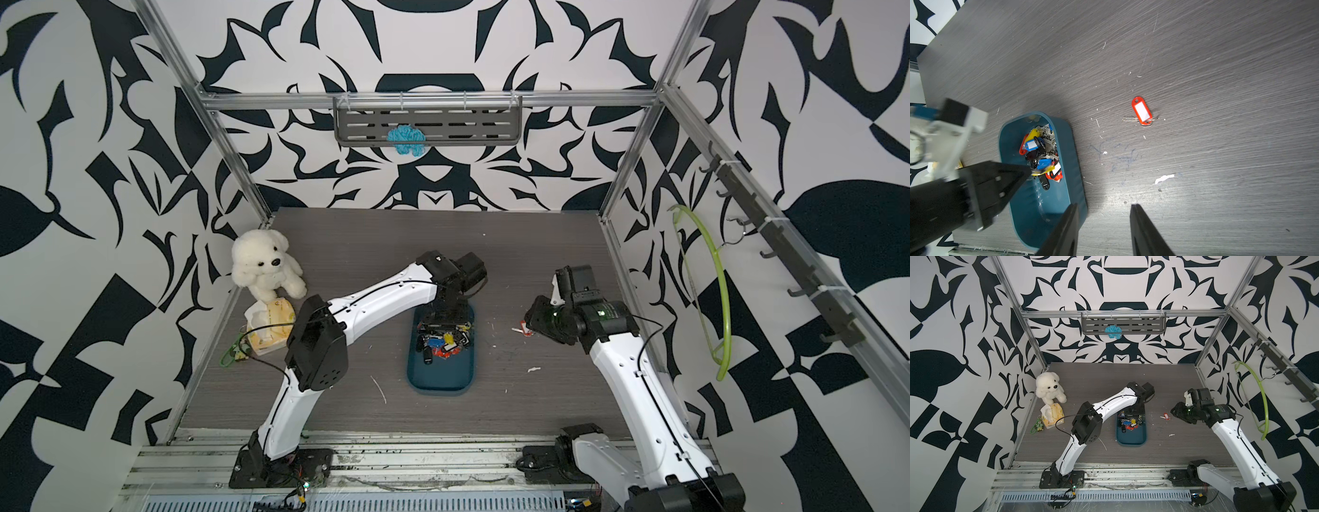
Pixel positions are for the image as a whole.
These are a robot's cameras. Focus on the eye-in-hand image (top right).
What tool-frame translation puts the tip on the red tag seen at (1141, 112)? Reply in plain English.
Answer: Should be 5.4 centimeters to the right, 0.2 centimeters up and 16.9 centimeters forward.
